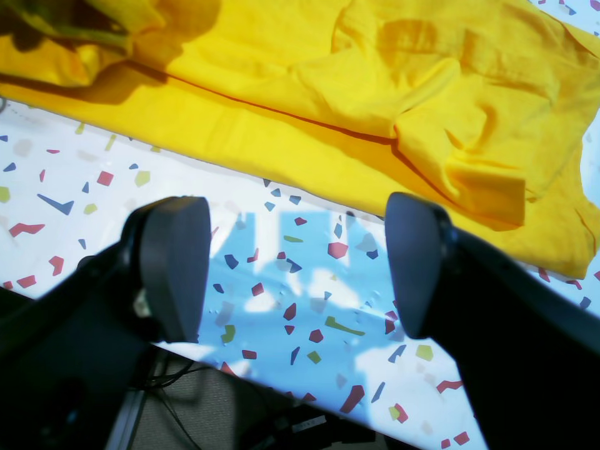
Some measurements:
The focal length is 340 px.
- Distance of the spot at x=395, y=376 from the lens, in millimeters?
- 247 mm
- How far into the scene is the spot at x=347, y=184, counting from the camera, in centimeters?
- 25.1 cm
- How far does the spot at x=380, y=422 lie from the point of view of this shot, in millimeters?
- 240 mm
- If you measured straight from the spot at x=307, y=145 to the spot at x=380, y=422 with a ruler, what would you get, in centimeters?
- 20.4 cm
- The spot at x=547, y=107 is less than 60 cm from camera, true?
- yes
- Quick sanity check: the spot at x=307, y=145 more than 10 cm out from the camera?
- yes
